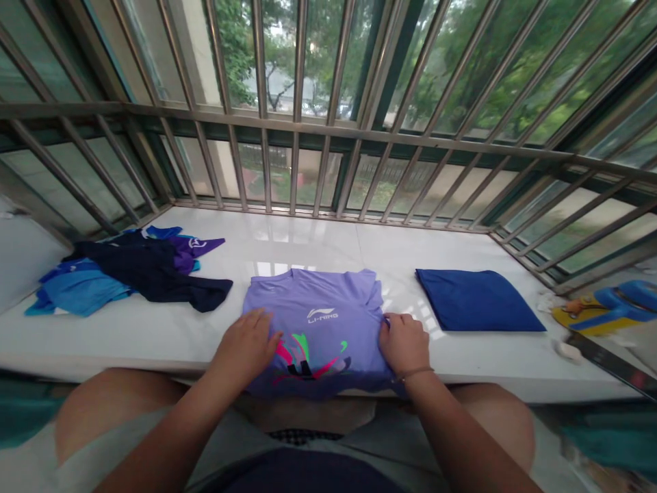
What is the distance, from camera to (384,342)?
480 mm

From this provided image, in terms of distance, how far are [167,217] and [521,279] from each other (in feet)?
4.843

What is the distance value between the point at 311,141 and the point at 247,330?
2.378 feet

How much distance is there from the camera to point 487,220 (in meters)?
1.011

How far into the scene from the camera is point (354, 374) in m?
0.454

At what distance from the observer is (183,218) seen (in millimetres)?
932

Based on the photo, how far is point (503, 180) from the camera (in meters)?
0.795

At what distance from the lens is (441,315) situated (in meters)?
0.574

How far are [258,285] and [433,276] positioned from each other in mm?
513

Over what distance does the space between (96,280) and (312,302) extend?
495 mm

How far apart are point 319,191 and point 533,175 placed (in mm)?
789

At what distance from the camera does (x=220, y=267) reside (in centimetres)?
132.1

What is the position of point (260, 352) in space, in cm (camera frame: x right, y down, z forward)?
(-11.9, 24.2, 37.5)

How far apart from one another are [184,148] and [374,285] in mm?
2288

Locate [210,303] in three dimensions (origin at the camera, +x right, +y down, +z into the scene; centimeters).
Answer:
(-28.2, 18.0, 50.7)

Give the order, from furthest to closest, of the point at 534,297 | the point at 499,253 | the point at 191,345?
the point at 499,253 > the point at 534,297 > the point at 191,345

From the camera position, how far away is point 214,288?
1.743 feet

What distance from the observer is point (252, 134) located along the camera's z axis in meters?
0.674

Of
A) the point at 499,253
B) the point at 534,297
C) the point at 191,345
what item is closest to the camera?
the point at 191,345

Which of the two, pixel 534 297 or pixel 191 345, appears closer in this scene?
pixel 191 345

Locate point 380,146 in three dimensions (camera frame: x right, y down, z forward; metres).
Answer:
(0.168, -0.432, 0.682)
